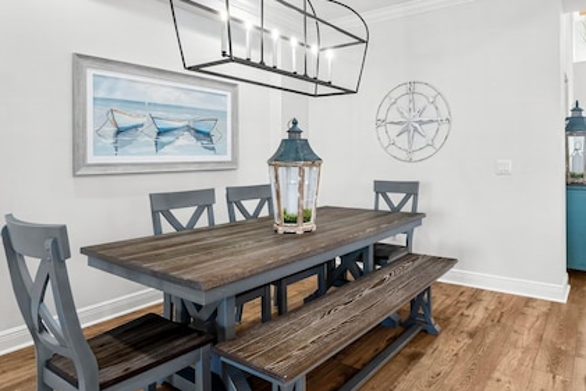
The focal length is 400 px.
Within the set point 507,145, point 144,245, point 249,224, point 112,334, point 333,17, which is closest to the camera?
point 112,334

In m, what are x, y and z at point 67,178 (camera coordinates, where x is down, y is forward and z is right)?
(-0.13, 2.97, -1.52)

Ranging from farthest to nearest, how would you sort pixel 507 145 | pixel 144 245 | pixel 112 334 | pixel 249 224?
1. pixel 507 145
2. pixel 249 224
3. pixel 144 245
4. pixel 112 334

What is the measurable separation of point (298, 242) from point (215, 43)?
8.45 ft

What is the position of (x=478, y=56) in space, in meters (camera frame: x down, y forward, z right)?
(-1.28, 3.40, 1.71)

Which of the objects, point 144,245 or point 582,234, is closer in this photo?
point 144,245

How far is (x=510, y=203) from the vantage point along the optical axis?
11.0 feet

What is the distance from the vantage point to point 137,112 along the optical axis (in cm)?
326

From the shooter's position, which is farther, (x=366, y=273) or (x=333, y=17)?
(x=333, y=17)

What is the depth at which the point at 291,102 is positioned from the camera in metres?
4.54

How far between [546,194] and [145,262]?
10.1ft

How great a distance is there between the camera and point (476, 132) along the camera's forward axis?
11.4 ft

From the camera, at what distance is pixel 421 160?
3.85 m

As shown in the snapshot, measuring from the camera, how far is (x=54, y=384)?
164 centimetres

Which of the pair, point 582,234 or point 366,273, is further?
point 582,234

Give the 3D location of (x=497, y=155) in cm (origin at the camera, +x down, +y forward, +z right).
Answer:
(-36, 337, 185)

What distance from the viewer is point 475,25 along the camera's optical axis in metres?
3.38

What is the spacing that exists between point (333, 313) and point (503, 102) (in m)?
2.55

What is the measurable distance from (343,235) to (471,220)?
6.16 ft

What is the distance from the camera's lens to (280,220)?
2.44 m

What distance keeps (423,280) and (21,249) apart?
1989mm

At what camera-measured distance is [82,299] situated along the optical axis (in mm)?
3141

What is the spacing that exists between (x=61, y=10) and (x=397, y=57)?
2.85 m
